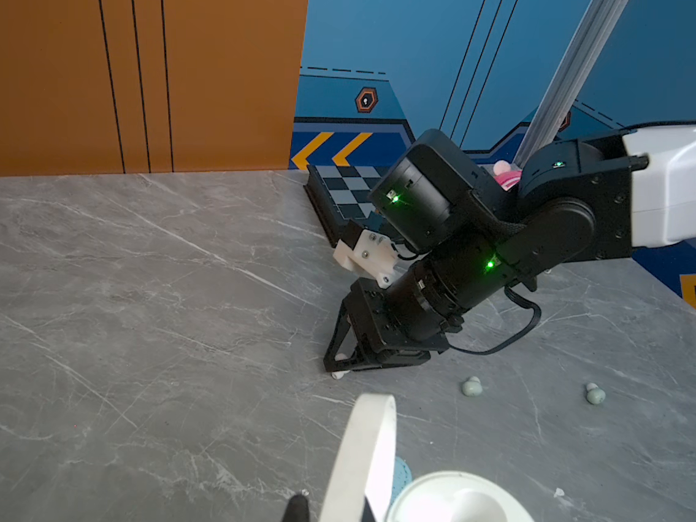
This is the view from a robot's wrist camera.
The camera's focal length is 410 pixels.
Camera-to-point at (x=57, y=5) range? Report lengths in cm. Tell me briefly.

Depth: 49.7 centimetres.

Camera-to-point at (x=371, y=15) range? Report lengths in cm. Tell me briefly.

Depth: 67.6 centimetres.

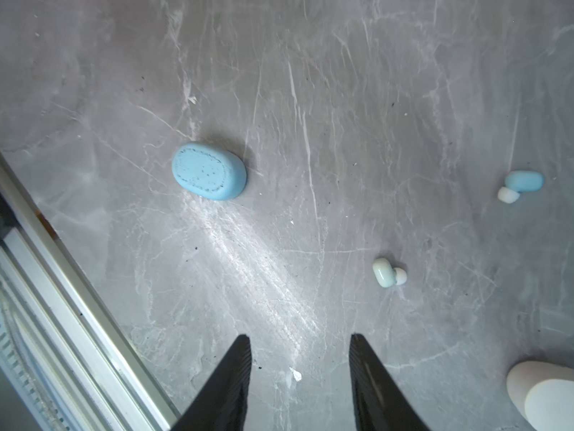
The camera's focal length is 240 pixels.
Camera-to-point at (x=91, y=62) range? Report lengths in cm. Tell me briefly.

Depth: 24.0 centimetres.

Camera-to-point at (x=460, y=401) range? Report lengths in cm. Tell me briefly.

Depth: 19.2 centimetres.

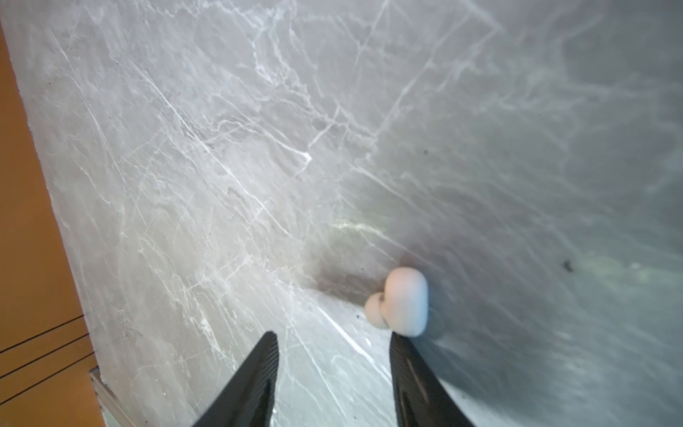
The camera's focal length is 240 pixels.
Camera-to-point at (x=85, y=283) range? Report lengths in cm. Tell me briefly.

Depth: 32.6 centimetres.

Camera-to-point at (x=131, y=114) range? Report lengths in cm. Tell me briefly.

Depth: 16.8 centimetres.

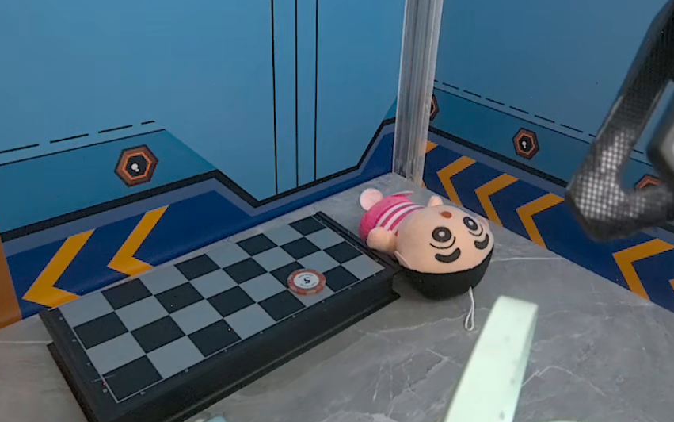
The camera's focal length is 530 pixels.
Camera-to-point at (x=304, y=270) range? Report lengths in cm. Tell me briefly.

Depth: 60.9 centimetres.

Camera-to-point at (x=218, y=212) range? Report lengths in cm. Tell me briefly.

Depth: 75.2 centimetres.

